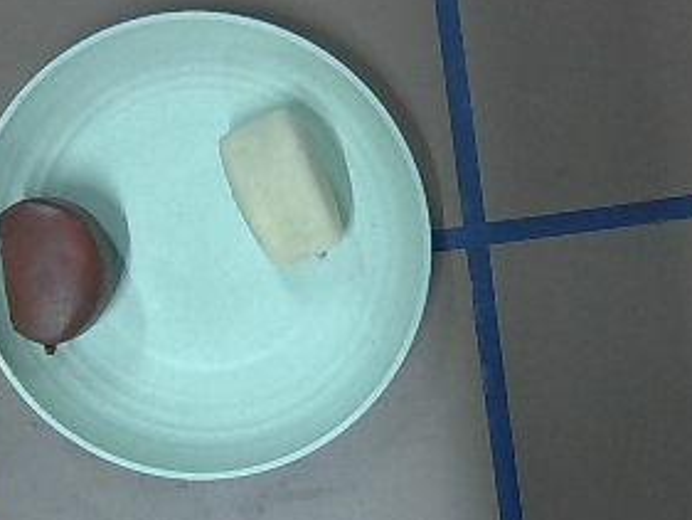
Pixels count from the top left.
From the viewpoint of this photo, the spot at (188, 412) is 512 millimetres away.
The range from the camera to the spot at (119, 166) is 506 millimetres.
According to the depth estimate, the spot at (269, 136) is 491 millimetres from the camera.
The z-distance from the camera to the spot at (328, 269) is 506 millimetres.
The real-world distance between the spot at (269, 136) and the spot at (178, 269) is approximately 73 millimetres.
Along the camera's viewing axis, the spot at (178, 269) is 509 millimetres out.
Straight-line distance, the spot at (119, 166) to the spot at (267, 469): 149 millimetres.
